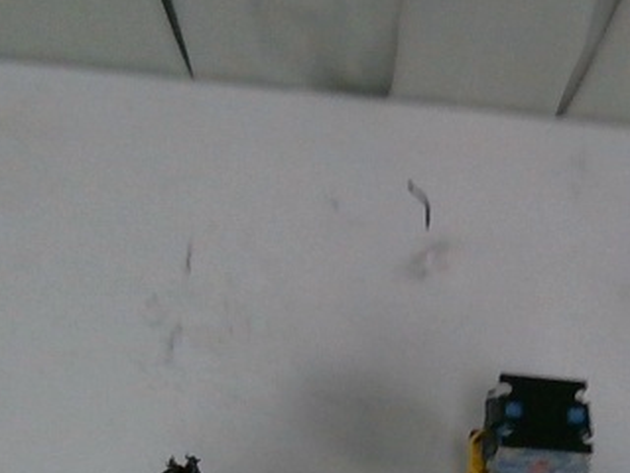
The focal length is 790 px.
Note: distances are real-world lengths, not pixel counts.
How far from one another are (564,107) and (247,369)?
0.857 feet

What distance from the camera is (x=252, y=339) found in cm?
37.1

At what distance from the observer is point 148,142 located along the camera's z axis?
46.0 centimetres

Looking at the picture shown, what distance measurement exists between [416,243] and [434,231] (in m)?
0.014

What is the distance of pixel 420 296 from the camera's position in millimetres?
389

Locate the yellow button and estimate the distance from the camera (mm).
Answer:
(534, 450), 249 mm

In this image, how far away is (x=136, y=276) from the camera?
1.300ft

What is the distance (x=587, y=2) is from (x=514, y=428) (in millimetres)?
252

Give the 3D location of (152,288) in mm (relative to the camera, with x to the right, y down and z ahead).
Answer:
(-76, 26, 391)

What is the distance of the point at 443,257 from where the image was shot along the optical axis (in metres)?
0.407

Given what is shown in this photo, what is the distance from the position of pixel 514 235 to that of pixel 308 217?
11.2cm

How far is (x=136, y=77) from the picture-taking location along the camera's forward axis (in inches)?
19.60

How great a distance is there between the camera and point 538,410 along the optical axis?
257 millimetres

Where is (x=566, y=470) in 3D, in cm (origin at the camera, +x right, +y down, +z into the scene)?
(8.6, 8.0, 25.5)

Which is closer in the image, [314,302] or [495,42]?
[314,302]

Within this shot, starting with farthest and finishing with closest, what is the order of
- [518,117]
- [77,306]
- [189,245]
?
[518,117] → [189,245] → [77,306]

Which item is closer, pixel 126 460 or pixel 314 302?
pixel 126 460

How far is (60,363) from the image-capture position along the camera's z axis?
36.2 cm
